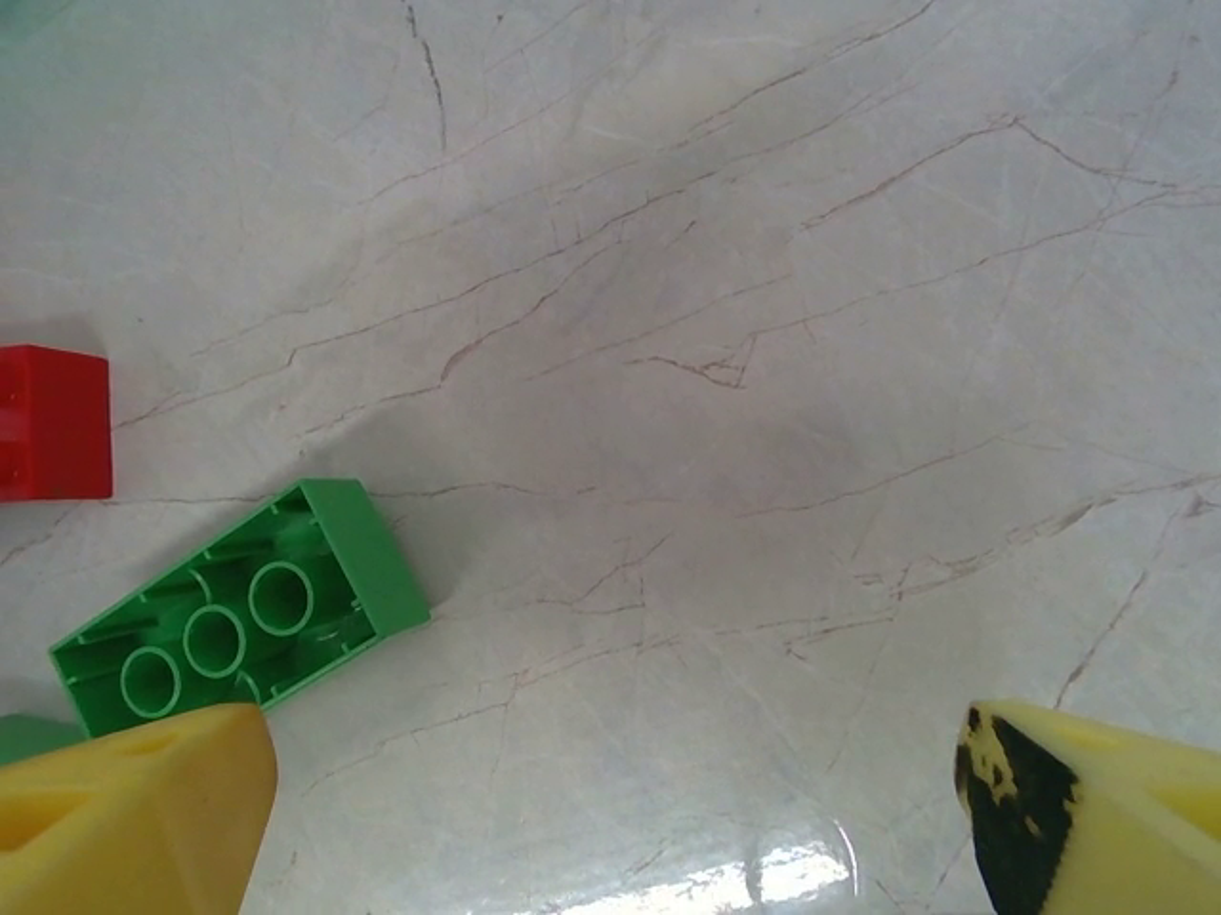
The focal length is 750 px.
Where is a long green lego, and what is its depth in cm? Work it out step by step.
Location: (308, 582)
Endpoints: (76, 709), (390, 535)
Apparent span = √((390 − 76)² + (709 − 535)²) = 359 px
Real span ≈ 6.6 cm
Distance from the camera = focal length × real span ÷ apparent span = 750 × 6.6 ÷ 359 = 13.8 cm
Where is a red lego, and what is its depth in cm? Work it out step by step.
Location: (52, 389)
Endpoints: (56, 351), (56, 498)
Apparent span = 498 − 351 = 147 px
Real span ≈ 3.1 cm
Distance from the camera = focal length × real span ÷ apparent span = 750 × 3.1 ÷ 147 = 15.8 cm
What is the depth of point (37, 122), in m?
0.173
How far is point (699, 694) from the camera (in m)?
0.136
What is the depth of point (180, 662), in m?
0.137
